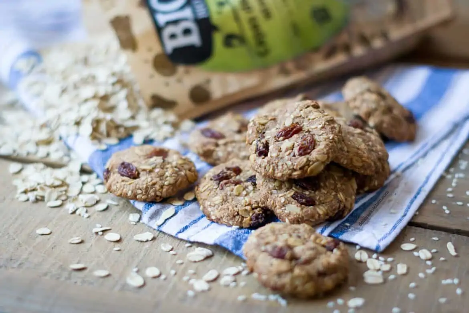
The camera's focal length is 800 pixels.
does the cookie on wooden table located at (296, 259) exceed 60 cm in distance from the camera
No.
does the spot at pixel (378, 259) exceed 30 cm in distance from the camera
Yes.
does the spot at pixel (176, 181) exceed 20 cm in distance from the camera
Yes.
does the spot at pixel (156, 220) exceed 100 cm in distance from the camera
No.
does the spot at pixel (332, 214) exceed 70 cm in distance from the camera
No.
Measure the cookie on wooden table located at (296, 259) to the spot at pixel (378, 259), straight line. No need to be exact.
Around 6 cm.
